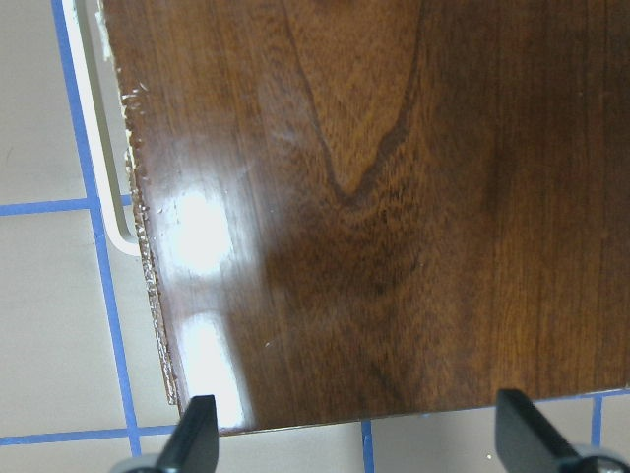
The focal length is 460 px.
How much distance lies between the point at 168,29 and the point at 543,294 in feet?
0.71

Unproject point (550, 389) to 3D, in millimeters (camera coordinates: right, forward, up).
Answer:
(122, 239, -79)

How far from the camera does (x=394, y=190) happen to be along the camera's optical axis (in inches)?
8.56

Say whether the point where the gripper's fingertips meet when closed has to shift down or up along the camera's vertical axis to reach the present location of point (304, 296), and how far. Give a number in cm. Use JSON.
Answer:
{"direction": "up", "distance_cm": 2.9}

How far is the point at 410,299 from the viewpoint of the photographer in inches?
8.98

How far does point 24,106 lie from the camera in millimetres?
411

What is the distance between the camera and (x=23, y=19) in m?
0.40

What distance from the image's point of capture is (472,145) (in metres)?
0.21

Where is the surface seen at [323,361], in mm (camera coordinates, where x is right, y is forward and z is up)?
(3, 234, -63)

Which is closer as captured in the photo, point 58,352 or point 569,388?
point 569,388

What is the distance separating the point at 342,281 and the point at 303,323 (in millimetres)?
29

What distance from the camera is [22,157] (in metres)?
0.42

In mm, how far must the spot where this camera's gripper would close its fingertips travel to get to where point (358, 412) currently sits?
87

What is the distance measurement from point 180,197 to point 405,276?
0.12 m

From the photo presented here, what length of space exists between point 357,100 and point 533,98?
8.1 cm

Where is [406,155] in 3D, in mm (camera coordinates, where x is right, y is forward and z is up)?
(41, 214, 39)

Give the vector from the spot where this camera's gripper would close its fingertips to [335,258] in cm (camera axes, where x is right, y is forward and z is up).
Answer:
(-0.4, 6.3, 4.8)

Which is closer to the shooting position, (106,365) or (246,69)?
(246,69)

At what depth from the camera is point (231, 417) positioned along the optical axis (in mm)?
239

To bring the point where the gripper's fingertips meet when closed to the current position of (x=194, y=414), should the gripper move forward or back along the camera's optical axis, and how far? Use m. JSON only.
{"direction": "back", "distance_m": 0.029}

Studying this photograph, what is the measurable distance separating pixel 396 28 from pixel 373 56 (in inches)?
0.61

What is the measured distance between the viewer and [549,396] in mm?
239

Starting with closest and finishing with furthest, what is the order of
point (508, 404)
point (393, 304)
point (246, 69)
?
point (508, 404) < point (246, 69) < point (393, 304)

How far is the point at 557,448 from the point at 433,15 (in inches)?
6.93

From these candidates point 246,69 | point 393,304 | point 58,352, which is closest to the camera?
point 246,69

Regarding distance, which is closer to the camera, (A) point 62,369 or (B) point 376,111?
(B) point 376,111

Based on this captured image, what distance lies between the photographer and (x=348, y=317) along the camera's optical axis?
22.9 cm
